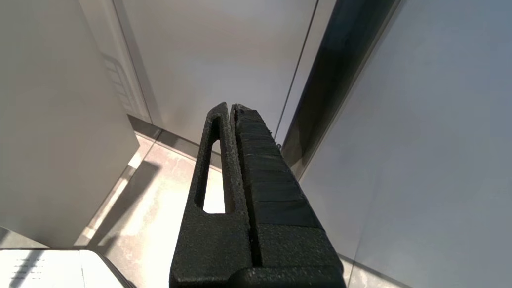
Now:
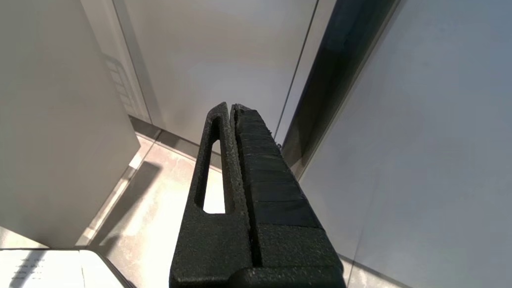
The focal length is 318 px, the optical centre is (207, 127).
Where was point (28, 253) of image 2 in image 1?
[28, 253]
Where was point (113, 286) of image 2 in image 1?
[113, 286]
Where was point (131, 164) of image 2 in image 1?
[130, 163]
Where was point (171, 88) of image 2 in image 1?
[171, 88]
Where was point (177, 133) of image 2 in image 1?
[177, 133]
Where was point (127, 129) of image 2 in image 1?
[126, 128]
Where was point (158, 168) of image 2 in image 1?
[158, 167]
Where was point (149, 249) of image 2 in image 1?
[149, 248]
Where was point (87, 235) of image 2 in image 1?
[86, 234]
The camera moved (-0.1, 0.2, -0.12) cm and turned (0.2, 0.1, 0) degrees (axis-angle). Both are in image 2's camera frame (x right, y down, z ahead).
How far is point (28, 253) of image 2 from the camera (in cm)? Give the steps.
In image 1: (28, 253)
Lens distortion: small
Without the rotation = (28, 253) rotated by (-0.2, -0.1, 0) degrees = (27, 254)
Parallax in x = 27 - 28 = -1 px, too small to triangulate
Estimated depth ≈ 54.4 cm
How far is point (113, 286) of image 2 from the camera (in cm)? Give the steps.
In image 1: (113, 286)
Lens distortion: small
Without the rotation = (113, 286) rotated by (-0.2, -0.1, 0) degrees = (112, 287)
Parallax in x = 112 - 113 = -1 px, too small to triangulate
Estimated depth ≈ 49.3 cm
